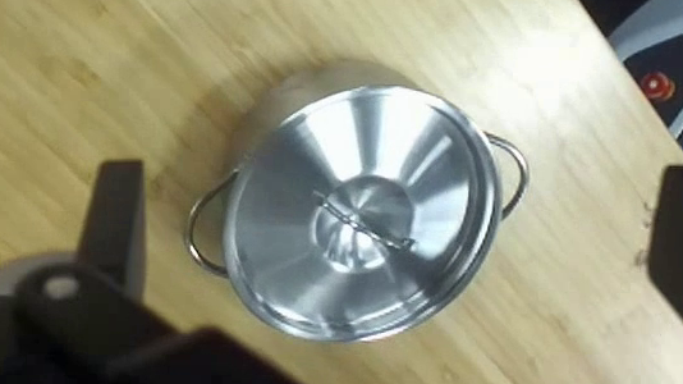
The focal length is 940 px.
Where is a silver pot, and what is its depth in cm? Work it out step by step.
Position in the image: (365, 201)
Opposite edges: (278, 328), (423, 92)
Size in the image = √((423 - 278)² + (328 - 92)²) = 277 px
Physical size ≈ 11.8 cm
Depth = focal length × physical size / size in the image = 940 × 11.8 / 277 = 40.0 cm
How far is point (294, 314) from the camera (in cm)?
40.2
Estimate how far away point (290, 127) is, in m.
0.378
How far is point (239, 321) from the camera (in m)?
0.472
